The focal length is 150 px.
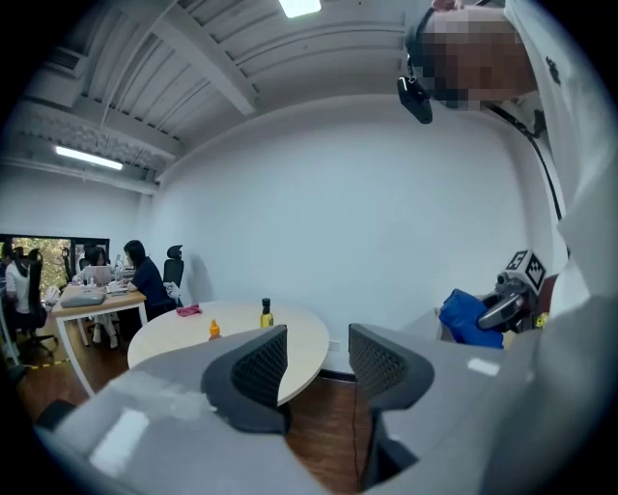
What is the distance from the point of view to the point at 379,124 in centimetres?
96.8

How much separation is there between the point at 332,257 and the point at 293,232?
37.7cm

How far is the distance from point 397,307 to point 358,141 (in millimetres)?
1363

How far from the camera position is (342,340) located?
3.469 feet

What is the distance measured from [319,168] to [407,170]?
0.703 metres

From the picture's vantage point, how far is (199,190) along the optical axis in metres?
1.521

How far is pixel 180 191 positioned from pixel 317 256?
2.284 m

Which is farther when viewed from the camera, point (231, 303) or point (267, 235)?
point (267, 235)

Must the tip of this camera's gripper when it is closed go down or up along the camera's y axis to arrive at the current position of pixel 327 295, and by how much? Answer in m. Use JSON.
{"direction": "down", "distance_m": 0.307}

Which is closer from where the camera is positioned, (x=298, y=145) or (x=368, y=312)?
(x=368, y=312)

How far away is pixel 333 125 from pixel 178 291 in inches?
89.39

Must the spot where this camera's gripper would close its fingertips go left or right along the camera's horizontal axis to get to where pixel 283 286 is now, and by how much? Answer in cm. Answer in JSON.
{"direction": "left", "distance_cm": 24.1}

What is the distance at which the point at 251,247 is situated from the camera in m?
1.281

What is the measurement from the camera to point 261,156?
1.267 metres

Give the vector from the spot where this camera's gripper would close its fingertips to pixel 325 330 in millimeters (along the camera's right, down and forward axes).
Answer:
(68, 368, 587)

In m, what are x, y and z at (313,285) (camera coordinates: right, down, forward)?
(0.017, 0.290, 1.125)

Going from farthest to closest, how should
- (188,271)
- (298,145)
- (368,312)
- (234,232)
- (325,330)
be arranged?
(188,271) → (234,232) → (298,145) → (368,312) → (325,330)

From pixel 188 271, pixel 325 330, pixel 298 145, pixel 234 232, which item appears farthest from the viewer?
pixel 188 271

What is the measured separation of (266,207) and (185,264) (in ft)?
4.720

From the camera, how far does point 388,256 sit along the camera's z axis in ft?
3.211

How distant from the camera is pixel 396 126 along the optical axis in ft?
3.052

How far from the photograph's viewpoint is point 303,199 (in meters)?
1.150

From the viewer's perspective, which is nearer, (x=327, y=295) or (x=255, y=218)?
(x=327, y=295)

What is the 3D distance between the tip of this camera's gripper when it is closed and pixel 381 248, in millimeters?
1018

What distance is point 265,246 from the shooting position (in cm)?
124.2

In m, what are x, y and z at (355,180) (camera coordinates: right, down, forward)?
(0.345, -0.531, 1.041)

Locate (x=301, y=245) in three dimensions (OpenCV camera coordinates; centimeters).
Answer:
(-7.4, -3.0, 115.2)
